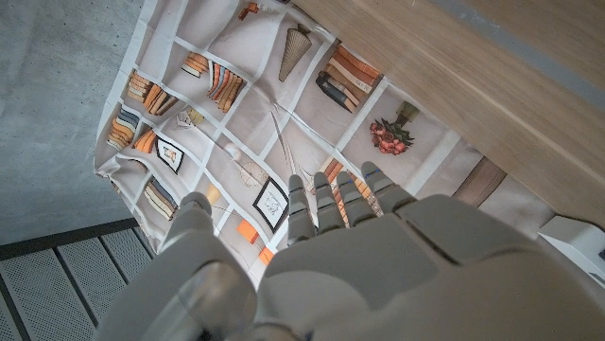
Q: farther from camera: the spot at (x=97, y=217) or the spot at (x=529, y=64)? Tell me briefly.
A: It would be the spot at (x=97, y=217).
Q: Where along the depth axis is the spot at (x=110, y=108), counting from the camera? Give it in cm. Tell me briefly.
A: Close to 84.0 cm.
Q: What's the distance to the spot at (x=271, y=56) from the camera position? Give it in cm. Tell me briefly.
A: The camera is 59.0 cm from the spot at (x=271, y=56).
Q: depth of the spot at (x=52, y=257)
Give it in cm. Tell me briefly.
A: Depth: 109.1 cm.
